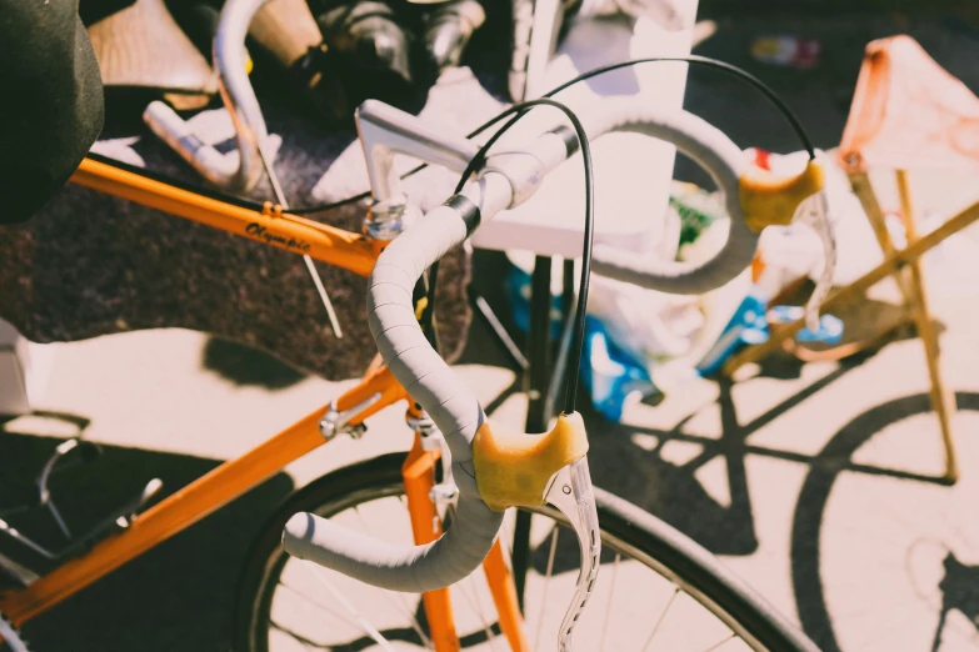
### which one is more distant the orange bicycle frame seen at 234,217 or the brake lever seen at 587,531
The orange bicycle frame.

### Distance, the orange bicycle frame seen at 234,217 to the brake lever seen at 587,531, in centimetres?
46.8 cm.

